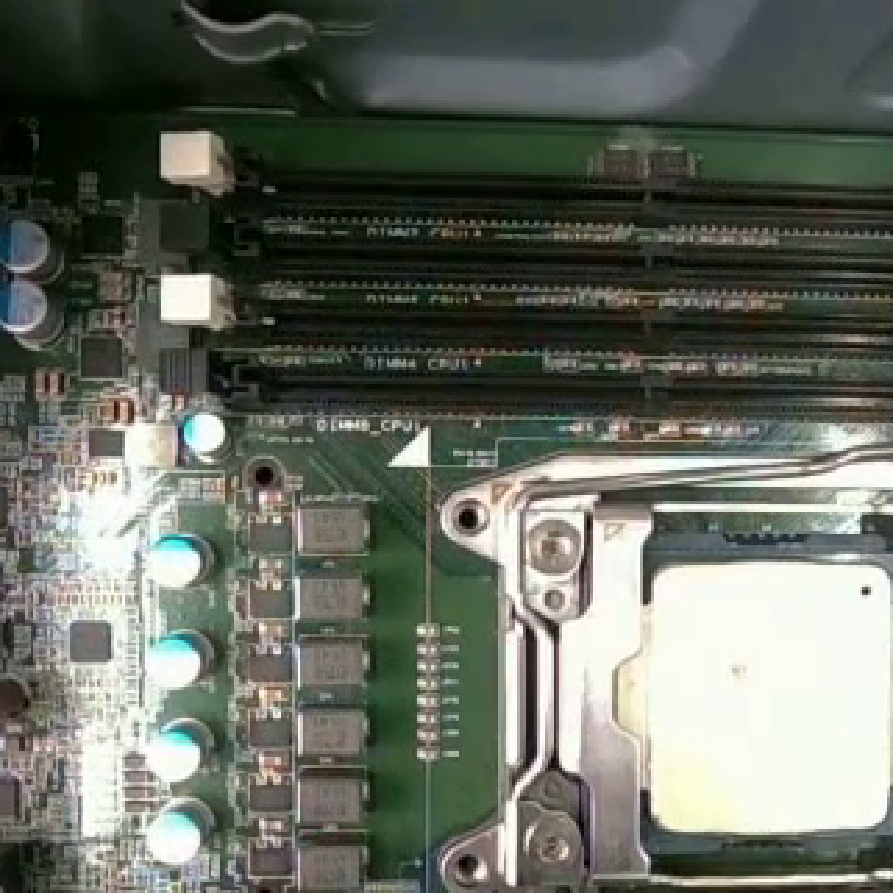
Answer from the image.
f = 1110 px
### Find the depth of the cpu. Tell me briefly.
Around 17.4 cm.

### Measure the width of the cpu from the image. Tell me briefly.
The cpu: about 4.3 cm.

